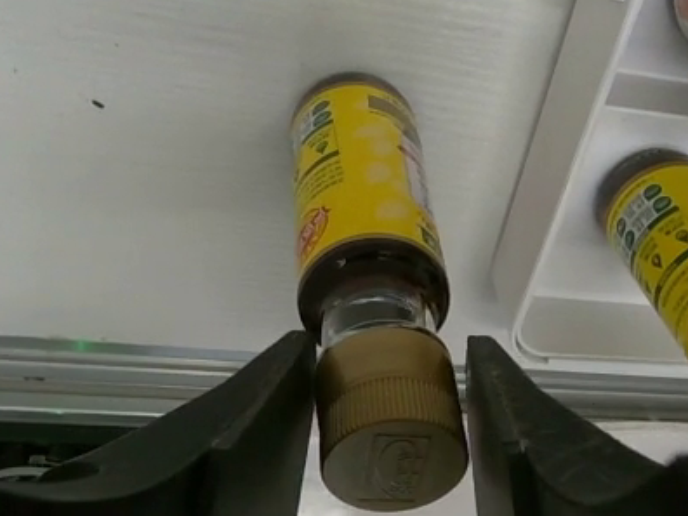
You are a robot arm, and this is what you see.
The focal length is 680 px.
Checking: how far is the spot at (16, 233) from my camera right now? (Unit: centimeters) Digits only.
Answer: 27.3
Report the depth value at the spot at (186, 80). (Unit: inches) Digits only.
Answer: 9.4
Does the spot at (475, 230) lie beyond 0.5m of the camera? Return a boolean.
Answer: false
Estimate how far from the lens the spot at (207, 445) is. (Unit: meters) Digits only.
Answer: 0.086
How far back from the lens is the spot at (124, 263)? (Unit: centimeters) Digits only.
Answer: 28.2
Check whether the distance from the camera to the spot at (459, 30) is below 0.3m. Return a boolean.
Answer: true
